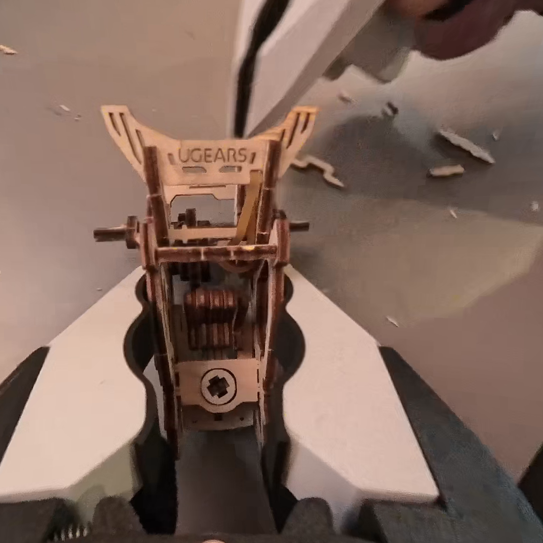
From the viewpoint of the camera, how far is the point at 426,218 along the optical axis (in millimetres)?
210

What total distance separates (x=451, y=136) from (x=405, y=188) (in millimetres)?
43

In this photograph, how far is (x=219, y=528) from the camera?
0.430ft

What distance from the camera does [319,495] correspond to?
65 millimetres

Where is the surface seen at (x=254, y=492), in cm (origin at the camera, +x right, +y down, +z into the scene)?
(-0.7, 8.6, 13.9)

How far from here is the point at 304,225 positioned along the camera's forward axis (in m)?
0.16

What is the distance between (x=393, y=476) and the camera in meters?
0.06

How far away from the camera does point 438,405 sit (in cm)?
8.0

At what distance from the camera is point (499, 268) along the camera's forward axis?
204 millimetres

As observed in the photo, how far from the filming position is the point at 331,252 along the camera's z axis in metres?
0.19

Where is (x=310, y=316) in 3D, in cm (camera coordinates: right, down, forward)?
(1.0, 1.3, 10.4)

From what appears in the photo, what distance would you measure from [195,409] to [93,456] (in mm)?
73

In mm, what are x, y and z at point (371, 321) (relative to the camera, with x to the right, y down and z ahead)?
(44, 24, 180)

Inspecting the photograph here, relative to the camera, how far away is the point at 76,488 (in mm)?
55

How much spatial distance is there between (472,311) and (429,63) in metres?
0.16

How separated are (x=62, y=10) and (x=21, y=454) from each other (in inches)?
10.97
